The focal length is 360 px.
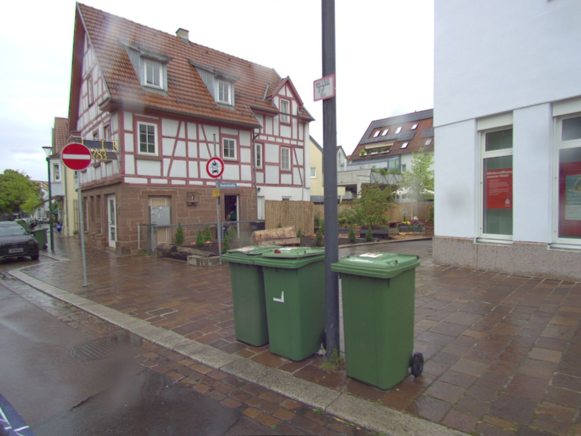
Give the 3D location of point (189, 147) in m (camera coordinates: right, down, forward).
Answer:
(-4.33, -2.94, 15.31)

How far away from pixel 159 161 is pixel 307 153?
10.1 metres

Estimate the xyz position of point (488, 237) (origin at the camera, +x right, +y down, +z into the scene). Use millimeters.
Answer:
(4385, 422, 8194)

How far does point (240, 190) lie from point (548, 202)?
12.5m

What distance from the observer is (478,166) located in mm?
8191

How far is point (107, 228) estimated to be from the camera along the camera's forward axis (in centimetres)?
1533

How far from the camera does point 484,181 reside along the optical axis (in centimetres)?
821

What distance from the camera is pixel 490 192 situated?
26.8 ft

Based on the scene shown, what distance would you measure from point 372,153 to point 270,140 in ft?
100

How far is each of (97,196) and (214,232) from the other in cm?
587

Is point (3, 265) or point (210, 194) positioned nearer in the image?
point (3, 265)

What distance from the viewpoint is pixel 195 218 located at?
609 inches

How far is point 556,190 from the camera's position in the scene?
7024 mm

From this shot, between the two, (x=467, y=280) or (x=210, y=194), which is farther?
(x=210, y=194)

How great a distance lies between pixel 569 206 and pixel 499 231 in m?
1.29

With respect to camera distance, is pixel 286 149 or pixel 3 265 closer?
pixel 3 265

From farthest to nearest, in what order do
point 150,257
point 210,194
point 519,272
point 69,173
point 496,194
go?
point 69,173, point 210,194, point 150,257, point 496,194, point 519,272

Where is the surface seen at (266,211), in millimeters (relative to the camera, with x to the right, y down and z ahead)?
(-1336, -359, 19980)

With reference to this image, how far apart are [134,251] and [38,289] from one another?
5.84 meters

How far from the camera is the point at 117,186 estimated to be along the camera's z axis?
13.6 metres

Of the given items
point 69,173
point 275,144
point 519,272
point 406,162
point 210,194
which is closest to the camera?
point 519,272

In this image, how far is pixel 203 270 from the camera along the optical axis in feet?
31.1

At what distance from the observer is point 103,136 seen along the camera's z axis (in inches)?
584
